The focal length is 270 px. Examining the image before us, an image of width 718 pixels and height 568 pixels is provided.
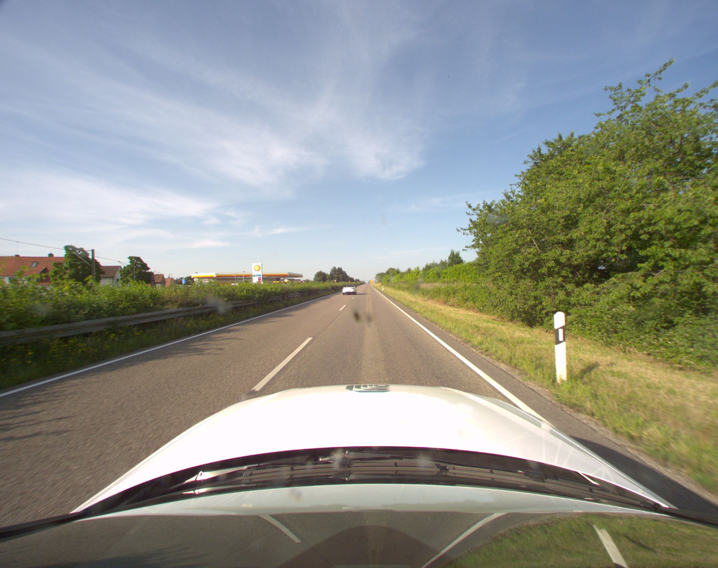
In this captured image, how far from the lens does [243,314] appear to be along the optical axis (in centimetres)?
1278

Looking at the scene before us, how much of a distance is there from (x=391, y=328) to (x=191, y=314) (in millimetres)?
7215

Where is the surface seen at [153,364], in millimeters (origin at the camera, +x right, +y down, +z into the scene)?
(-4139, 1600, 5286)

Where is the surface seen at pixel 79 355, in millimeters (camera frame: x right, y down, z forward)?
(-5781, 1462, 5458)

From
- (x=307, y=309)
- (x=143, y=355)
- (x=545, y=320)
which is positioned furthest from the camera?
(x=307, y=309)

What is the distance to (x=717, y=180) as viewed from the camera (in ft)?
20.3

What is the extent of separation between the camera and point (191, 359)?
18.6ft

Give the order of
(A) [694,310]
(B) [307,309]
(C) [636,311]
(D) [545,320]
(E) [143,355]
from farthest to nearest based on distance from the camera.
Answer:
1. (B) [307,309]
2. (D) [545,320]
3. (C) [636,311]
4. (A) [694,310]
5. (E) [143,355]

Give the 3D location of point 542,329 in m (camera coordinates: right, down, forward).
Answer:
(6.85, 1.77, 10.30)

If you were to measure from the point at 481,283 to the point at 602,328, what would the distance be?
5010mm

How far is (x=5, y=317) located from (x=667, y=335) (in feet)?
45.8

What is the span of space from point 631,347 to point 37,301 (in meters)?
13.1

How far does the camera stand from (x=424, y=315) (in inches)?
496

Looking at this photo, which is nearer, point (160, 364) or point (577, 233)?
point (160, 364)

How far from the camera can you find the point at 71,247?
1626 inches

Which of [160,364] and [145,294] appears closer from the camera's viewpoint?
[160,364]

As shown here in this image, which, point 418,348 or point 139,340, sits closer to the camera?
point 418,348

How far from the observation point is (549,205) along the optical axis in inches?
379

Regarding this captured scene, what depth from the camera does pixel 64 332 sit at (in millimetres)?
5672

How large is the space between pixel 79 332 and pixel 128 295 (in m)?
1.92

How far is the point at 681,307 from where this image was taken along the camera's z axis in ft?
21.6

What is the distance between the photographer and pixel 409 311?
48.0 feet

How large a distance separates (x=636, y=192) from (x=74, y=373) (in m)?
13.5
